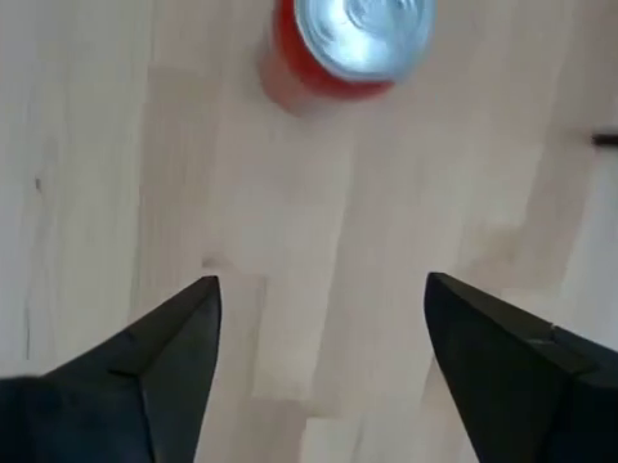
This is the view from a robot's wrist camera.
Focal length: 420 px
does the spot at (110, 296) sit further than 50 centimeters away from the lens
No.
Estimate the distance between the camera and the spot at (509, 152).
31.3 centimeters.
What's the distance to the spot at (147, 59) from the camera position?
25.6 centimeters.
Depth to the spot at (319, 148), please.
28.8 centimeters.
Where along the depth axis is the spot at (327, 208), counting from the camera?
29.8 centimeters.
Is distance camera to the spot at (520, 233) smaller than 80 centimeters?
Yes.
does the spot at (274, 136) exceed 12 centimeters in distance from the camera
Yes.
